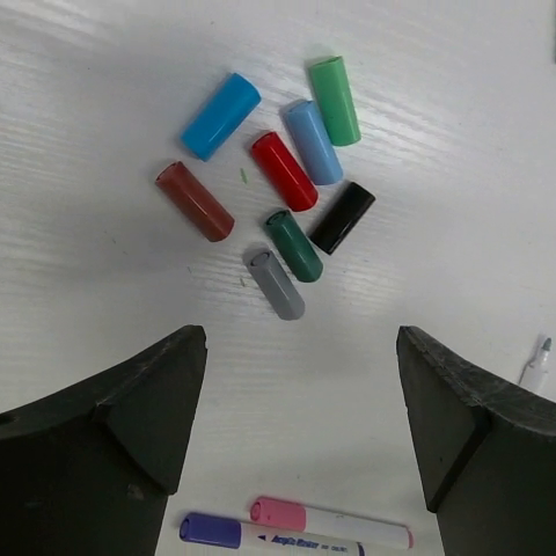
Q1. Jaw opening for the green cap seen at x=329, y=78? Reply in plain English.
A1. The green cap seen at x=329, y=78 measures 1.2 cm across.

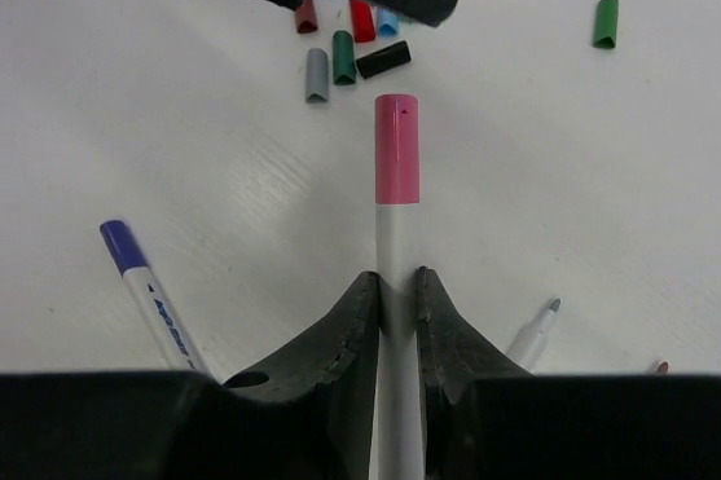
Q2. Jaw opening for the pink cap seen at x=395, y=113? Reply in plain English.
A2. The pink cap seen at x=395, y=113 measures 1.1 cm across.

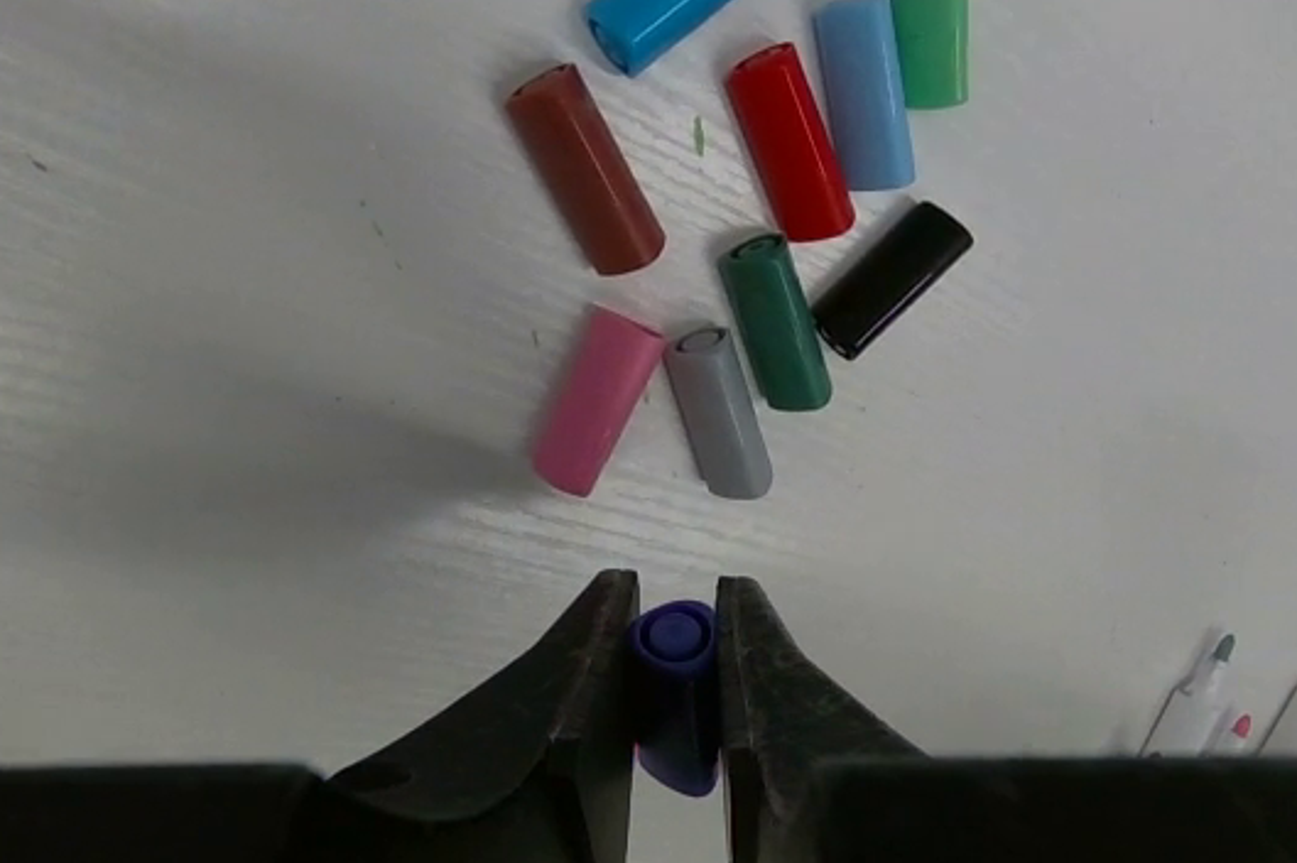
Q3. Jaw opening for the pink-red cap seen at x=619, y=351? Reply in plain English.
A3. The pink-red cap seen at x=619, y=351 measures 1.2 cm across.

